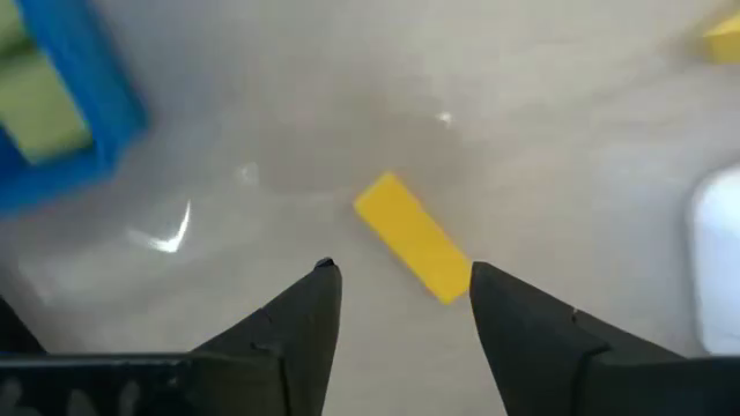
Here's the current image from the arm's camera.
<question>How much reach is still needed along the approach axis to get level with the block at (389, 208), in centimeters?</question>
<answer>7.6</answer>
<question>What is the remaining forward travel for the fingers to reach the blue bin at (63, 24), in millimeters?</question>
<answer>58</answer>
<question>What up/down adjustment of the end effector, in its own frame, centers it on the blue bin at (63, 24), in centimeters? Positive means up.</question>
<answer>+7.4</answer>
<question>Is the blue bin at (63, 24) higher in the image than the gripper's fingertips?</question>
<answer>yes</answer>
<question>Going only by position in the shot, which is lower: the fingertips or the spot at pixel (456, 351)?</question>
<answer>the spot at pixel (456, 351)</answer>
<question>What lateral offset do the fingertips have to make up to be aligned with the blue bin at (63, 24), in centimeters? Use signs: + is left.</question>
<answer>+12.7</answer>
